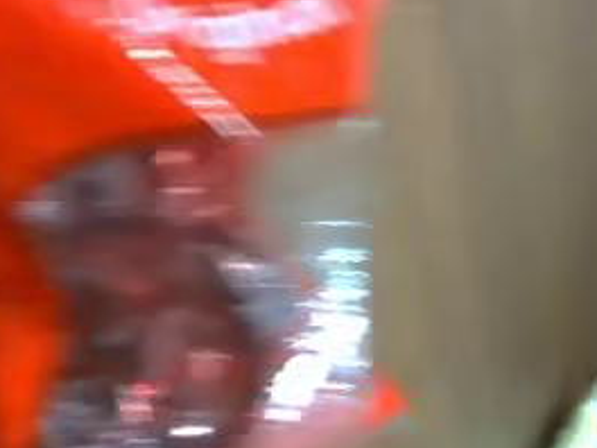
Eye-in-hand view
**Question:** Distance from camera to point (x=523, y=254): does it exceed 12in? Answer in JSON.
**Answer:** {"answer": true}

**Question:** Under 5in from the camera, point (x=399, y=57)? Answer in JSON.
**Answer:** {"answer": false}

**Question:** Is point (x=550, y=227) or point (x=381, y=444) the nearer one? Answer in JSON.
**Answer:** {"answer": "point (x=381, y=444)"}

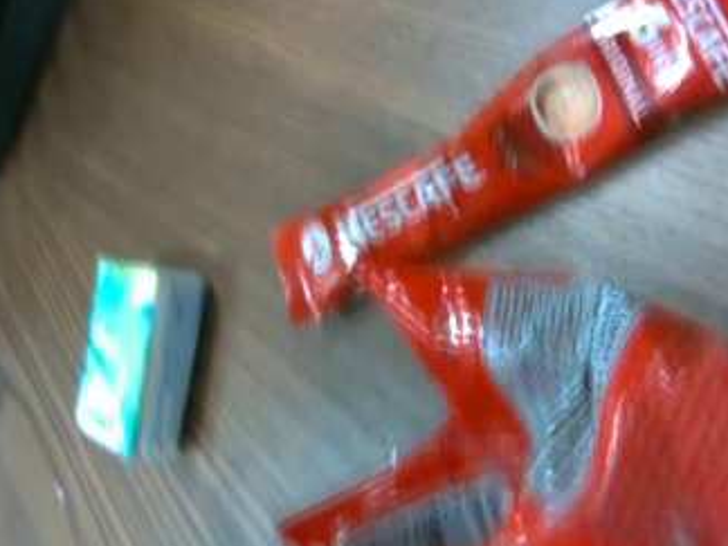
**Question:** Distance from camera to point (x=347, y=140): does it exceed 5in? Answer in JSON.
**Answer:** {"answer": true}

**Question:** Under 7.6in from the camera, point (x=165, y=374)? Answer in JSON.
**Answer:** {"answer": false}

**Question:** Is point (x=589, y=21) or point (x=302, y=439) the nearer one? Answer in JSON.
**Answer:** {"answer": "point (x=589, y=21)"}

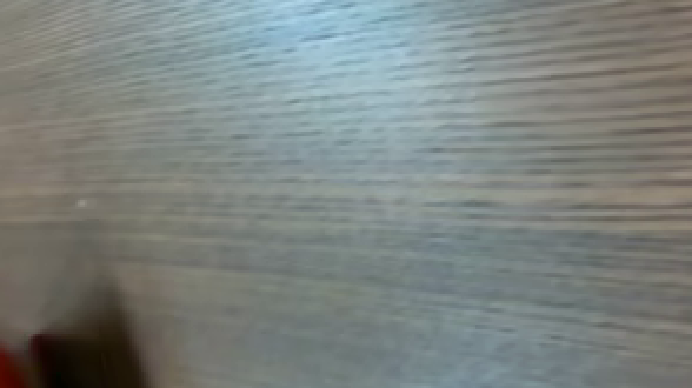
**Question:** Distance from camera to point (x=227, y=379): does it exceed 7in? Answer in JSON.
**Answer:** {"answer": true}

**Question:** Under 3in from the camera, point (x=601, y=111)? Answer in JSON.
**Answer:** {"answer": false}

**Question:** Is point (x=132, y=241) or point (x=500, y=135) the nearer one? Answer in JSON.
**Answer:** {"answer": "point (x=500, y=135)"}

